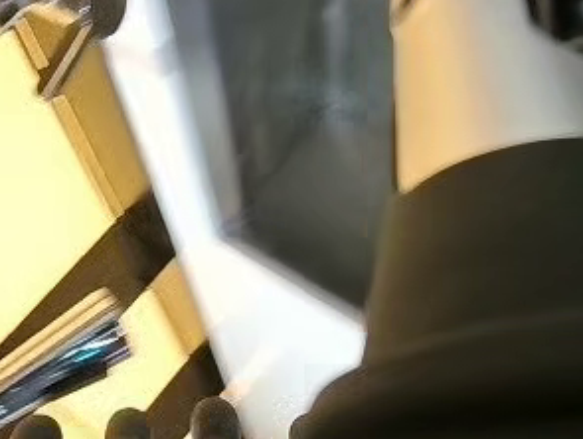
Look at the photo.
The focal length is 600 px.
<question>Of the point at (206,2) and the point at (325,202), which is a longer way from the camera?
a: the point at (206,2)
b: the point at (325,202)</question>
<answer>b</answer>
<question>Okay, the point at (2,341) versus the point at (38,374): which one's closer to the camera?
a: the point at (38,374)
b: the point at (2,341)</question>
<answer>a</answer>
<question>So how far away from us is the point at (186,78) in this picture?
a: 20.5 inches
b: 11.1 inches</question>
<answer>a</answer>
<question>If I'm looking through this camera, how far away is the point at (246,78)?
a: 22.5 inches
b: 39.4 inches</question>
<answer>a</answer>
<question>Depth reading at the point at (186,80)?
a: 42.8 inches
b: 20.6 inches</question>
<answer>b</answer>
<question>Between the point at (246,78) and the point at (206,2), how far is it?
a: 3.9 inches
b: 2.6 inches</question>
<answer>a</answer>
